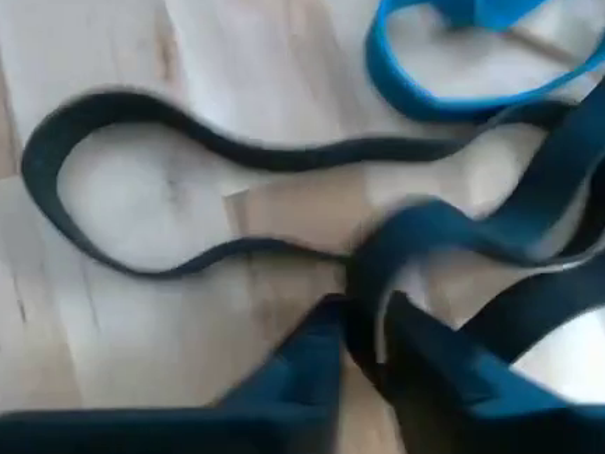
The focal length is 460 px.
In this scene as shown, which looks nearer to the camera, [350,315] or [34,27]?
[350,315]

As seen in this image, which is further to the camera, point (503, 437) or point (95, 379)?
point (95, 379)

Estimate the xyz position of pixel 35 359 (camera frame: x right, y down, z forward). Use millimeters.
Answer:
(-61, 31, 106)

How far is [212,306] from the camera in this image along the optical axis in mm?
113

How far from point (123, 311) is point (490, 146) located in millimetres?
110

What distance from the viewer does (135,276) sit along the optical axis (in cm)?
11.3

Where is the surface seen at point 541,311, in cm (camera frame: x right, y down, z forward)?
(6.2, 2.2, 11.3)

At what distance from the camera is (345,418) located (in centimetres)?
11.1

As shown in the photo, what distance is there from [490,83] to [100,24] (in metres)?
0.112

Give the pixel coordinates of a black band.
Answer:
[376,262]

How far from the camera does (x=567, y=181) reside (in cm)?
11.9

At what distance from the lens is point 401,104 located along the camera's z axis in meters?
0.125

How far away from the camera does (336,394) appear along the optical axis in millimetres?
64

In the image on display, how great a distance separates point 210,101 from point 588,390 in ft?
0.428

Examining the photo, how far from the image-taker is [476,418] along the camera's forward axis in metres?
0.054

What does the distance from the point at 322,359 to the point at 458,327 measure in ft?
0.201

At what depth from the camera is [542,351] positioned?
120 mm

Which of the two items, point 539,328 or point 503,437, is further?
point 539,328
